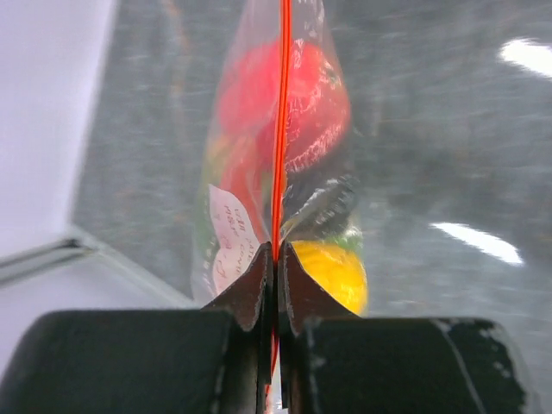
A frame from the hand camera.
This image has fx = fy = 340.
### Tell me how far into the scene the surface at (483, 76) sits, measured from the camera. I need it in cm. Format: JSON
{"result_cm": 29.9}

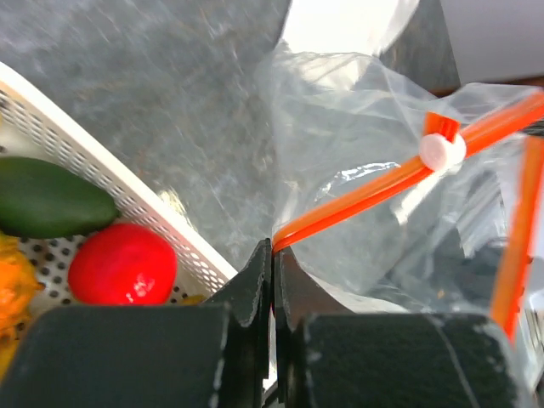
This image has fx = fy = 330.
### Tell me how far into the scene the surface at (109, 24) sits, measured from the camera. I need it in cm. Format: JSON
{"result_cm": 30.5}

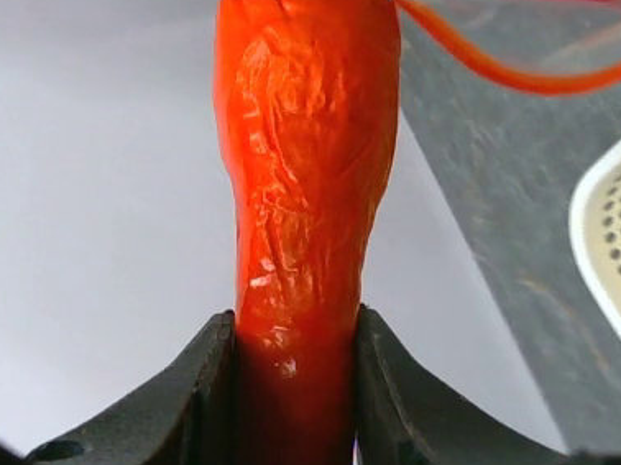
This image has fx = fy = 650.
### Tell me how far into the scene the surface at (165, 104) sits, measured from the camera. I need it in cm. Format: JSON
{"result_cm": 63.8}

